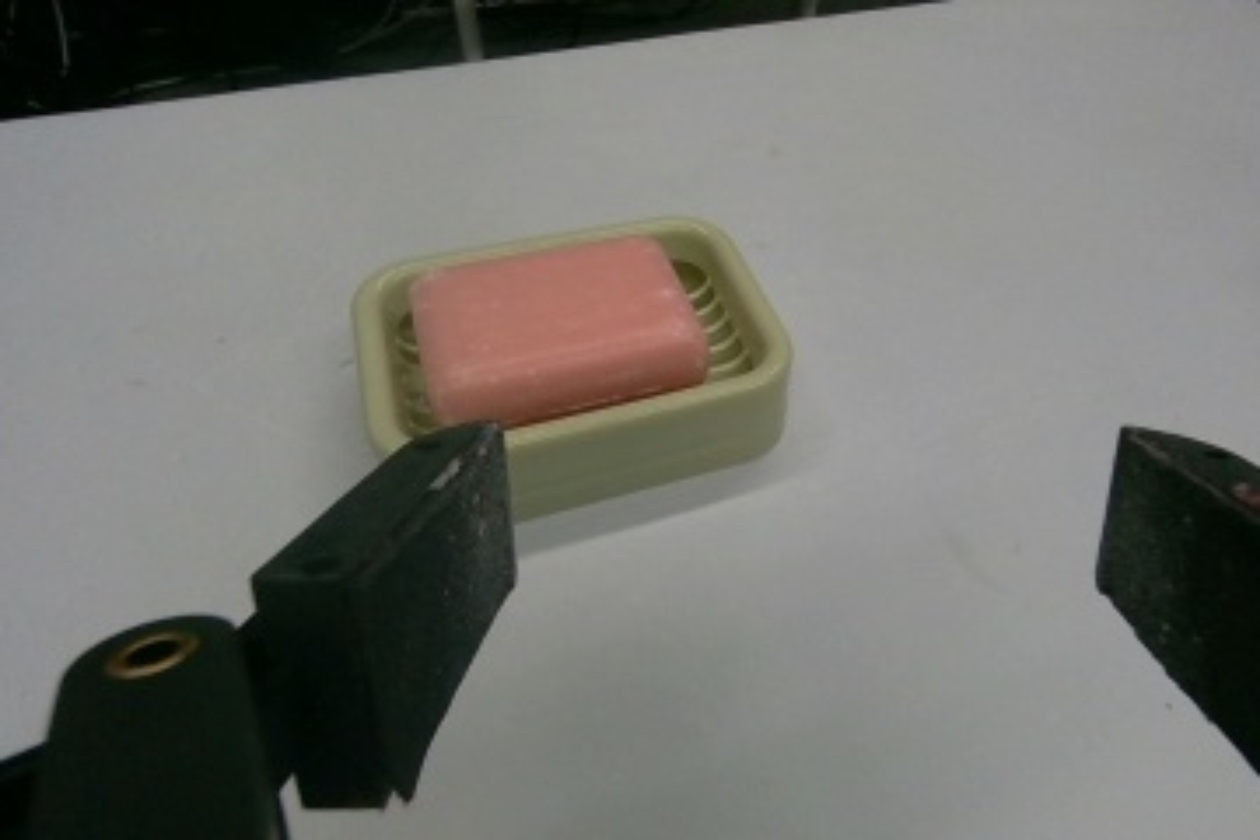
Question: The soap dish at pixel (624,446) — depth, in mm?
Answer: around 213 mm

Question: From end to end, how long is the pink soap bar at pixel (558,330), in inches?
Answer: around 2.9 in

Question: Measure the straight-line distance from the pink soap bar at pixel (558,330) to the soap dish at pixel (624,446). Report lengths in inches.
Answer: around 1.4 in

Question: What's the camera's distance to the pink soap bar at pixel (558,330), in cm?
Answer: around 20.8 cm

